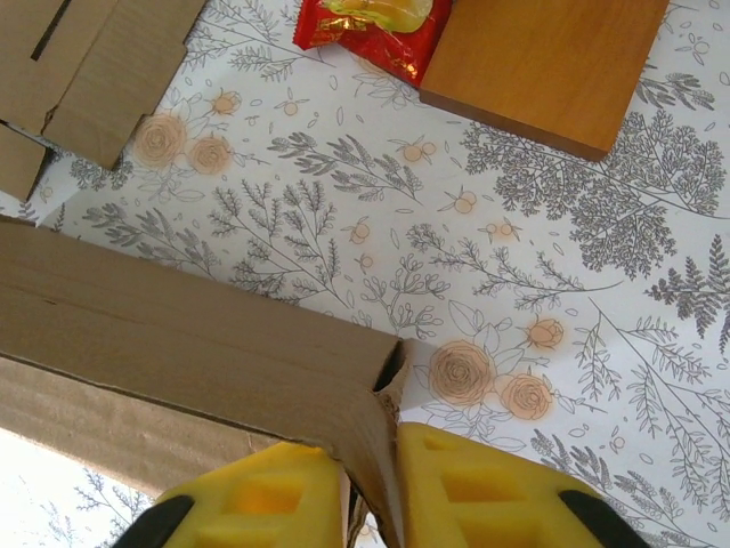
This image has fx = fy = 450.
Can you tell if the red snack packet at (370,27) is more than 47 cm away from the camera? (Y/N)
N
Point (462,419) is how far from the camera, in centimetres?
Approximately 26.8 cm
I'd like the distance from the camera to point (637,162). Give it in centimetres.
Approximately 27.2 cm
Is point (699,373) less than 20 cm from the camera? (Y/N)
N
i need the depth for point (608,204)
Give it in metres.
Approximately 0.271 m
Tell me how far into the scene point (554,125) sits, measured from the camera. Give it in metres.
Approximately 0.263 m
